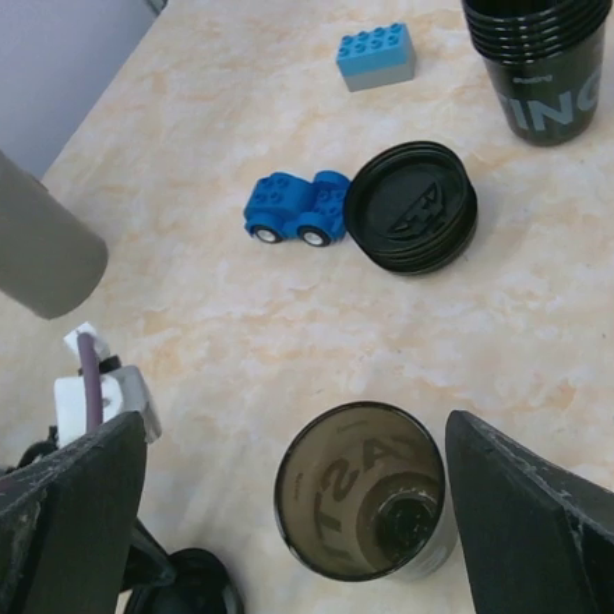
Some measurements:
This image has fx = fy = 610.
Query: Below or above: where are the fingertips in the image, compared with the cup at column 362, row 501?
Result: Above.
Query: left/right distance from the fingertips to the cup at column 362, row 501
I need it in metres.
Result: Right: 0.034 m.
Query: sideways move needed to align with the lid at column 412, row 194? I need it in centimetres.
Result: Right: 7.8 cm.
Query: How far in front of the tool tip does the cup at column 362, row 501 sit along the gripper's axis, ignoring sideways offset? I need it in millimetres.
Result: 77 mm.
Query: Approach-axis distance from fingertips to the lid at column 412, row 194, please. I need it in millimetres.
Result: 284 mm.
